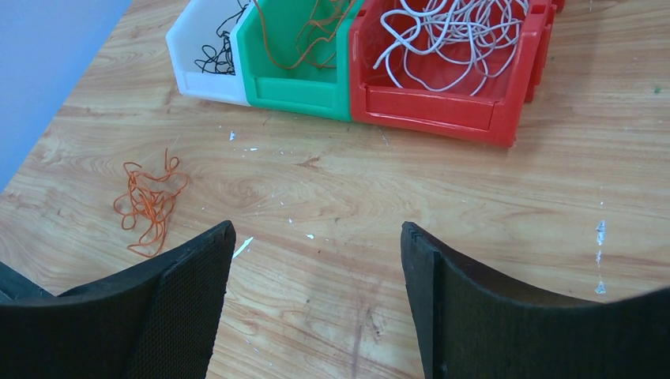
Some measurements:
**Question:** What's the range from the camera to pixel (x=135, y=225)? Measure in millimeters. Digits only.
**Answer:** 381

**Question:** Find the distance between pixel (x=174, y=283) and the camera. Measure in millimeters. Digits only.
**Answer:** 91

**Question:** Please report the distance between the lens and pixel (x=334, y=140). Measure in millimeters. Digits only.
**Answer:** 310

